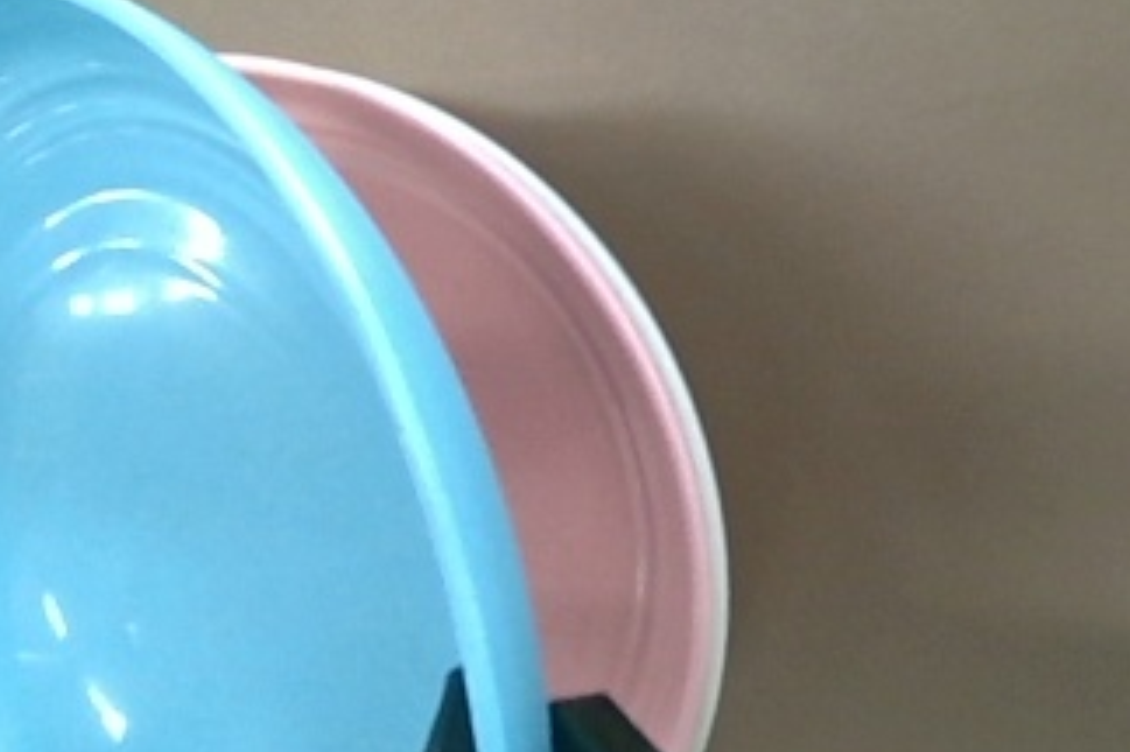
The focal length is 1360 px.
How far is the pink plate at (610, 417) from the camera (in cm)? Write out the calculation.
True span ≈ 13.5 cm
Edges: (389, 89), (712, 718)
Span in pixels = √((712 − 389)² + (718 − 89)²) = 707 px
Depth = focal length × true span / span in pixels = 1360 × 13.5 / 707 = 26.0 cm
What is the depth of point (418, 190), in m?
0.267
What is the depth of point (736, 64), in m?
0.263
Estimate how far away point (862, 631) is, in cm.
26.6
